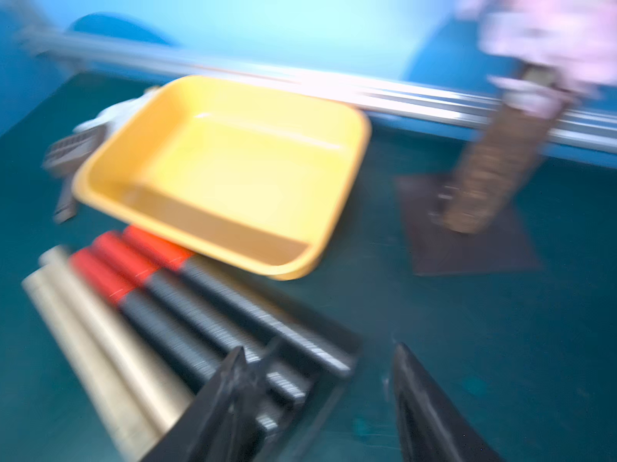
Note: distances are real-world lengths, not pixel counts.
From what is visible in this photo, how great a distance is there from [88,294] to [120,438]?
0.165 metres

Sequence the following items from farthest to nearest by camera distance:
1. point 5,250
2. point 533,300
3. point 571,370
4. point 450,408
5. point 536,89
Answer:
point 5,250
point 533,300
point 571,370
point 536,89
point 450,408

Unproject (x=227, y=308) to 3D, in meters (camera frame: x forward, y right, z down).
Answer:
(0.313, -0.095, 0.085)

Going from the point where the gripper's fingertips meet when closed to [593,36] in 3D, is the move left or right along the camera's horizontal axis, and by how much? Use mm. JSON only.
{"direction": "right", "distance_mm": 126}

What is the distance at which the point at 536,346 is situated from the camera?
10.57 inches

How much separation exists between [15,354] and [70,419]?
0.123 m

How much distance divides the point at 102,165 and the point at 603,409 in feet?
2.052

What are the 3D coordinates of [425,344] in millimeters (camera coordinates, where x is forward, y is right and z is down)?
(282, 127, 113)

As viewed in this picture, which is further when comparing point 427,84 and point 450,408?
point 427,84

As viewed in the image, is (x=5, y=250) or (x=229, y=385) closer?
(x=229, y=385)

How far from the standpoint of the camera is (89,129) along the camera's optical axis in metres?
0.468

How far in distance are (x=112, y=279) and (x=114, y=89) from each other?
47.8cm

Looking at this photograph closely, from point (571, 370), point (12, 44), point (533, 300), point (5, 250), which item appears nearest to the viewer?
point (571, 370)

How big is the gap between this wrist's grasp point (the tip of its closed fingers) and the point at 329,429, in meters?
0.210

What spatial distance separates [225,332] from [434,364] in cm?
22.6

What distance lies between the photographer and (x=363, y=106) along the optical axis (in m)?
0.386

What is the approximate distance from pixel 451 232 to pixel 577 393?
0.181m

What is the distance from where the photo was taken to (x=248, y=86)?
414mm

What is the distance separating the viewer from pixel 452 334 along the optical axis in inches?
11.15

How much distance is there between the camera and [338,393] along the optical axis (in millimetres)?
271

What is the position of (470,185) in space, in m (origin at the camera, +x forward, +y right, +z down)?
(0.258, 0.164, -0.043)

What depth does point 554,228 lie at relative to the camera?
0.322m

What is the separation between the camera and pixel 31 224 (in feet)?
1.409

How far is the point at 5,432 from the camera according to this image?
0.969ft

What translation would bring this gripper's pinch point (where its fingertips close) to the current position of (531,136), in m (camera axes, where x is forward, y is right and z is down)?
(0.097, 0.165, -0.115)

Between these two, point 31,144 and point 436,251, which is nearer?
point 436,251

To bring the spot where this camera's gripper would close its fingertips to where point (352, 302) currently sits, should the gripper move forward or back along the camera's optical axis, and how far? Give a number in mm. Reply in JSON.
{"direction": "forward", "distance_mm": 215}
